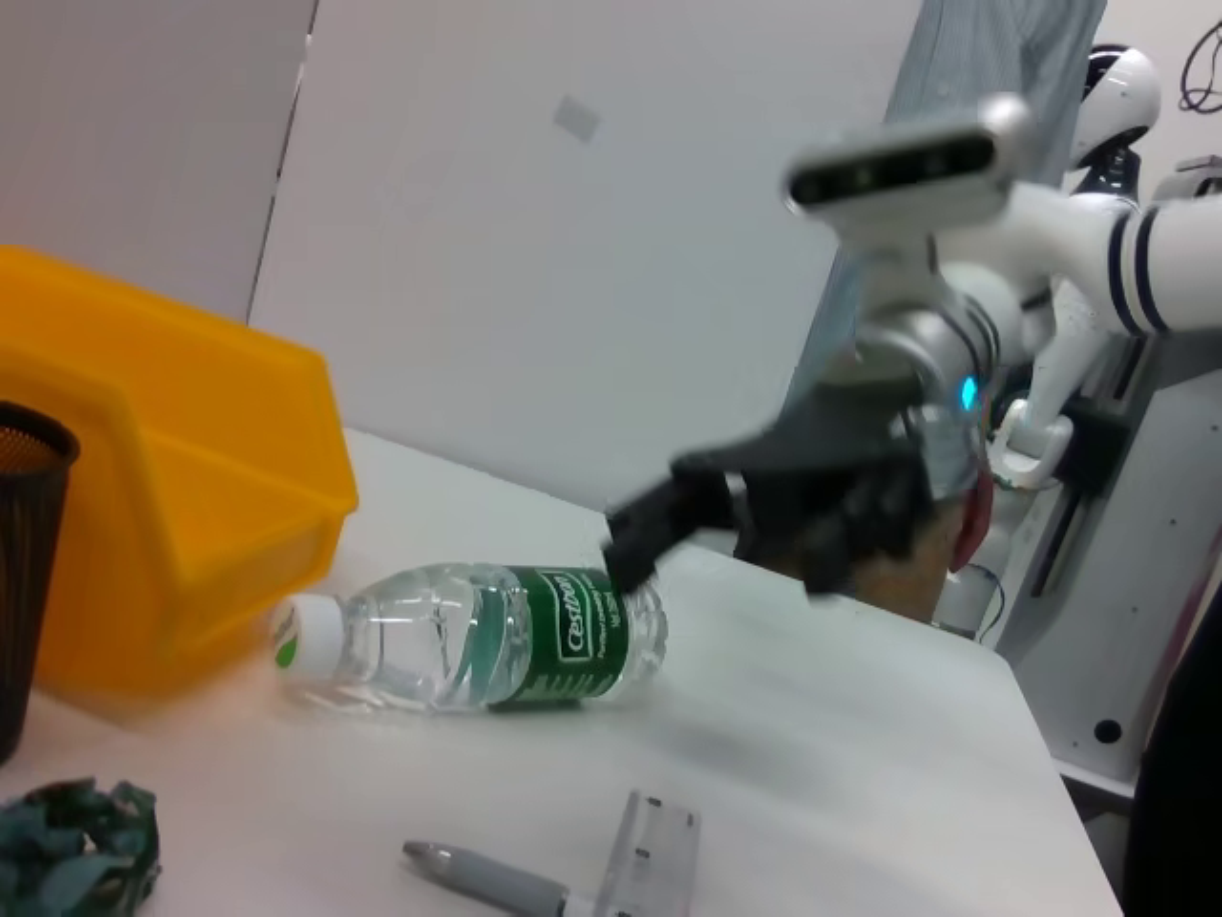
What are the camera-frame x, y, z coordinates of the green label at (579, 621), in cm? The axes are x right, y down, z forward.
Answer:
(-0.8, 7.0, 50.6)
